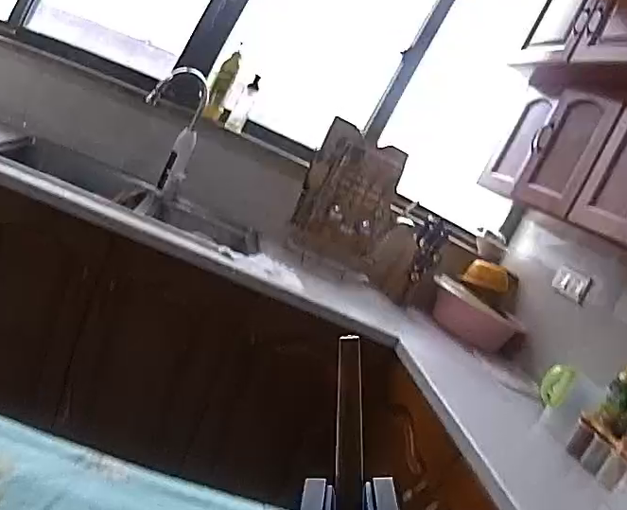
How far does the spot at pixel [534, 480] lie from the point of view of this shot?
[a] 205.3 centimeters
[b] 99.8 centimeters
b

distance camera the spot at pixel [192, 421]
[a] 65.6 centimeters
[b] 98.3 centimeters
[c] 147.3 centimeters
c

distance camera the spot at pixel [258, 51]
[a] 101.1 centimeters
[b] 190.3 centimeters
b

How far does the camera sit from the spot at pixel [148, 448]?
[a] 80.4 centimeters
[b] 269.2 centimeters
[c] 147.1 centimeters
c

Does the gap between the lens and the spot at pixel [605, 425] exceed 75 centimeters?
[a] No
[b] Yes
b

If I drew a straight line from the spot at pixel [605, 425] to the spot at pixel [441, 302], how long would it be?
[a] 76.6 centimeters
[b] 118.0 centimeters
a

